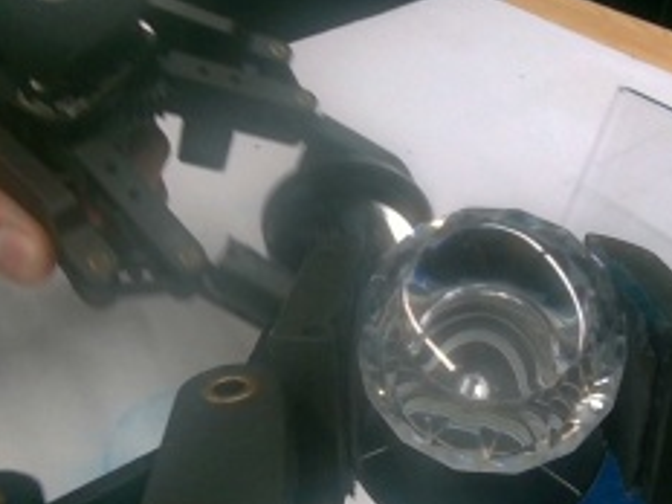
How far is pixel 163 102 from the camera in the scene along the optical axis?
213mm

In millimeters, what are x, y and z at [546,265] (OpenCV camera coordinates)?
(30, 2, 85)

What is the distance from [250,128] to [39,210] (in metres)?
0.076

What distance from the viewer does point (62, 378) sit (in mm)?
284

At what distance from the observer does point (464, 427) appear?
0.261 ft

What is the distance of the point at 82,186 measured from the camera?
184 millimetres

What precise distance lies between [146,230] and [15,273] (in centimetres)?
3.7

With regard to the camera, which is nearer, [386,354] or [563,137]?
[386,354]

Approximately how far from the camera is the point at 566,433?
78 millimetres

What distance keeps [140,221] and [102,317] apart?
0.490 ft

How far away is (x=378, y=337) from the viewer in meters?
0.087

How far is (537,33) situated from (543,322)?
0.463m

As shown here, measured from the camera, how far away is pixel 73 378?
283 millimetres

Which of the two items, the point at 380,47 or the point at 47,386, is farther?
the point at 380,47

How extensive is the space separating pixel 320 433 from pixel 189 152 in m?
0.174

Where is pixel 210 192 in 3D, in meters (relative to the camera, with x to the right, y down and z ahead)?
(-0.070, -0.034, 0.373)

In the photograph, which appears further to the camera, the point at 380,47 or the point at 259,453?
the point at 380,47

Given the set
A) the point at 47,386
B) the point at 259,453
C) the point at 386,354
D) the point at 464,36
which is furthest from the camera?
the point at 464,36

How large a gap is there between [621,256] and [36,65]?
158 millimetres

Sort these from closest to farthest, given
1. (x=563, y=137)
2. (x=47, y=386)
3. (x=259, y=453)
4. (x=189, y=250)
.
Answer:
(x=259, y=453)
(x=189, y=250)
(x=47, y=386)
(x=563, y=137)

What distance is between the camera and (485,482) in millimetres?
88

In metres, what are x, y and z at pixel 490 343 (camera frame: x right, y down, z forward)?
(0.021, 0.013, 0.084)

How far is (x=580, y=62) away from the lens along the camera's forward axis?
17.47 inches
